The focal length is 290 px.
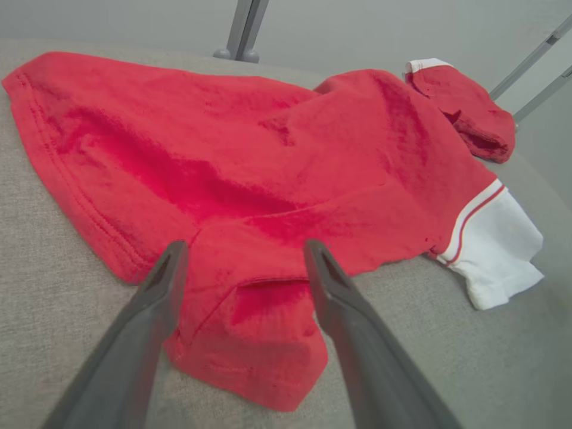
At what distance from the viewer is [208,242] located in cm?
15.4

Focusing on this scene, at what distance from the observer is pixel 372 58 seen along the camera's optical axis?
80.3 cm

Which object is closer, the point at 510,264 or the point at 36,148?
the point at 36,148

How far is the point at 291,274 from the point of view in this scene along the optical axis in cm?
14.7

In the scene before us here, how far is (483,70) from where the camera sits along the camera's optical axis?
1.026m

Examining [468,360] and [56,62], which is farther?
[468,360]

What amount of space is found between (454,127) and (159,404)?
1.435 feet

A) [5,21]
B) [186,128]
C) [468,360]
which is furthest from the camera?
[5,21]

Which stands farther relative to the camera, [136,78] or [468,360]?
[468,360]

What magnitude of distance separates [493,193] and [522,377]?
0.156 metres

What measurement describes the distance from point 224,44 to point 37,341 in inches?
24.81

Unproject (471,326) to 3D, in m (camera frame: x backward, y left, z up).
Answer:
(-0.252, -0.148, -0.091)

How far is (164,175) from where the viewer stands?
18.9cm

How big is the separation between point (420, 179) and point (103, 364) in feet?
0.930

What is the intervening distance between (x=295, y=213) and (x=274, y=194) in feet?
0.063

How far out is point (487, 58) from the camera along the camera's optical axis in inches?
38.39

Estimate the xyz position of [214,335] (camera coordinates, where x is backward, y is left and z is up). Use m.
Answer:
(-0.134, 0.033, -0.056)

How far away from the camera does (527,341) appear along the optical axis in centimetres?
27.8

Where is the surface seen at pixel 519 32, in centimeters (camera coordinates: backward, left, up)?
(-92.1, -70.8, 55.2)

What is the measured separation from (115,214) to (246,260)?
79 mm

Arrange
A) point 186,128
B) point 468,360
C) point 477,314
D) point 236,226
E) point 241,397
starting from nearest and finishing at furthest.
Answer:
point 241,397 < point 236,226 < point 186,128 < point 468,360 < point 477,314

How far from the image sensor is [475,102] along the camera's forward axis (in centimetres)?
46.2

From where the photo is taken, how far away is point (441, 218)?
0.901 feet
